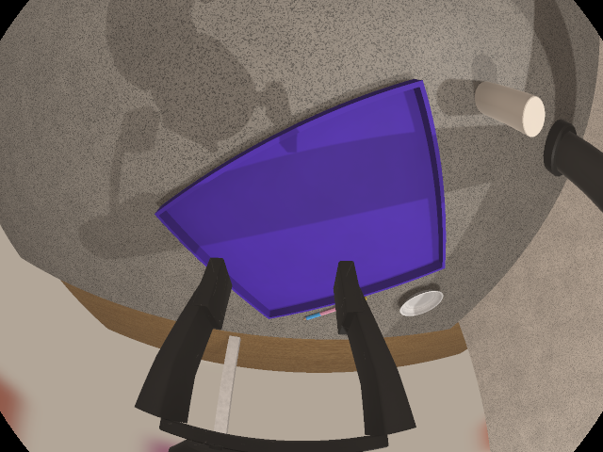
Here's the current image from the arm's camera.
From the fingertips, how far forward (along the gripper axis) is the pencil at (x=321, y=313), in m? 0.127 meters.
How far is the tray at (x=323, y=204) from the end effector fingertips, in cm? 13.0 centimeters.
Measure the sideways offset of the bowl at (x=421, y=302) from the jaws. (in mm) 248 millimeters to the right.
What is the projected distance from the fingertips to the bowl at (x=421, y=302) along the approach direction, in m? 0.125 meters.
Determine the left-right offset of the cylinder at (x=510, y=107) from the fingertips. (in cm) 18.6 centimeters to the right.
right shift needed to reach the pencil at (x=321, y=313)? Yes.
